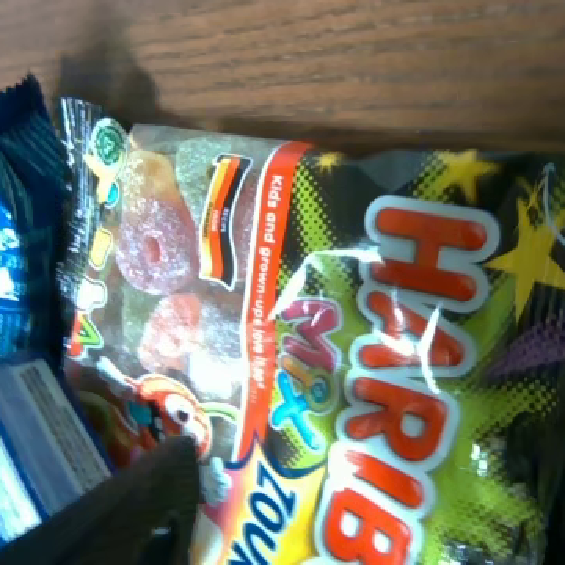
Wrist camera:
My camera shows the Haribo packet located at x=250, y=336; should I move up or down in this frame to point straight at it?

up

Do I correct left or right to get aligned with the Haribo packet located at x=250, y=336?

left

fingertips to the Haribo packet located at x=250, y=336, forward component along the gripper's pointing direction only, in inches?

about 0.8 inches

